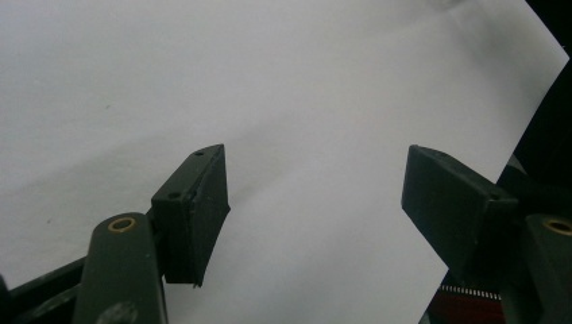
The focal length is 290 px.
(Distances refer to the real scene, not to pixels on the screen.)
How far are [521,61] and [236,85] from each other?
1.258 ft

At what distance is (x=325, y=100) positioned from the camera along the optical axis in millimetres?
195

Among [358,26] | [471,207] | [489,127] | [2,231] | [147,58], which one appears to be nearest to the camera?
[471,207]

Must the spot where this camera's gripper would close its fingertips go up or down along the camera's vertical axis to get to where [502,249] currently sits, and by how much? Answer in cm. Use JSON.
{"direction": "down", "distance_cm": 2.0}

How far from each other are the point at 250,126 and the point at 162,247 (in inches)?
4.11

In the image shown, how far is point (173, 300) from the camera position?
12.0cm

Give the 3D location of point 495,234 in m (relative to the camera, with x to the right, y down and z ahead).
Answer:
(0.052, 0.018, 0.071)

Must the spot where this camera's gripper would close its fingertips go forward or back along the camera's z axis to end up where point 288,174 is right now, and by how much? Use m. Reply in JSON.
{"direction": "forward", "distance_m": 0.052}

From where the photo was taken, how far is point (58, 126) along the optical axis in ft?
0.403

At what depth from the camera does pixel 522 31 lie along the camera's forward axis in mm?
393

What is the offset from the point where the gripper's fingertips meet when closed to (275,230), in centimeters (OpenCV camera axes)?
(-1.5, 3.3, 3.8)

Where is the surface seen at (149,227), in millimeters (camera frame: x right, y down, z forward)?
(-31, 15, 66)

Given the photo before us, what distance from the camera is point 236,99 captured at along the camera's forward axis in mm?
165

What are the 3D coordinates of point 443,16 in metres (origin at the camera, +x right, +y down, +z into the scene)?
(0.168, -0.156, 0.311)

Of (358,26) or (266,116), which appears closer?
(266,116)

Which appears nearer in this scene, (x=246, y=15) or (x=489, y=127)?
(x=246, y=15)

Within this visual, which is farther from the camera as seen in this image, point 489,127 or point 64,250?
point 489,127

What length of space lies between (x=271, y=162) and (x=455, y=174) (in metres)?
0.098

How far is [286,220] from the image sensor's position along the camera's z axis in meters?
0.154

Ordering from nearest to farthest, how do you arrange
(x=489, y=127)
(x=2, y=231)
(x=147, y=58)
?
(x=2, y=231), (x=147, y=58), (x=489, y=127)

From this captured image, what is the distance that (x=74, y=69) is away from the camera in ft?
0.437

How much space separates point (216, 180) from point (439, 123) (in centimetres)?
21.6

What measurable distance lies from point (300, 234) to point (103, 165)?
0.098 metres

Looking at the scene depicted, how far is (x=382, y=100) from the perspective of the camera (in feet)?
0.723

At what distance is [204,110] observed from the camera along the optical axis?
0.507 ft

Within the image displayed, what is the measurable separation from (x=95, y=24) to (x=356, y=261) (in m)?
0.184

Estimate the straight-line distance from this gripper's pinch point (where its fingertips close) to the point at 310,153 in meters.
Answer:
0.065
